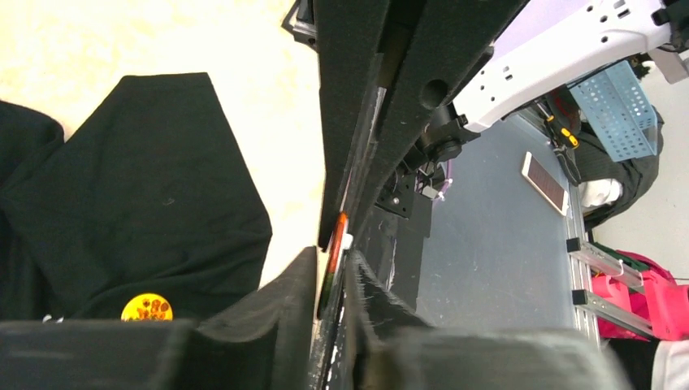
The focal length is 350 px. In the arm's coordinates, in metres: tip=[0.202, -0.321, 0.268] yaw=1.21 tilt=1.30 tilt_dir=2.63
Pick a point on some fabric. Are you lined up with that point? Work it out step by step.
Fabric: at (135, 218)
Spot straight below the gripper: (216, 310)
Offset right in the image ≈ -0.089 m
Offset up in the image ≈ 0.079 m
Image right, in the arm's axes = (cos(yaw), sin(yaw)) = (cos(1.21), sin(1.21)) = (0.353, 0.936)
Image up, in the arm's axes = (-sin(yaw), cos(yaw)) = (-0.936, 0.353)
Move = offset right * image right + offset up * image up = -0.089 * (0.353, 0.936) + 0.079 * (-0.936, 0.353) = (-0.105, -0.055) m
Target = tip + move = (0.202, -0.321) + (-0.105, -0.055) = (0.097, -0.376) m
Distance to move = sqrt((-0.105)^2 + (-0.055)^2) = 0.119 m
Lined up (within 0.02 m)? 0.119 >= 0.02, so no
